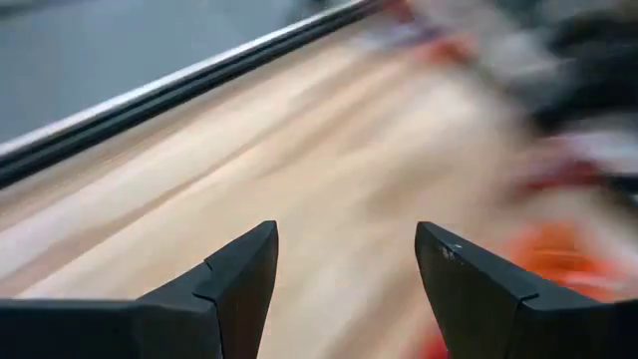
Pixel (470, 342) closer than 17 centimetres to the lens? Reply YES or NO. Answer: YES
How much distance separates the camera from pixel (475, 226)? In centimeters, please. Answer: approx. 44.7 centimetres
Guess how far pixel (284, 177) is from the lens. In centimeters, please. Answer: approx. 39.1 centimetres
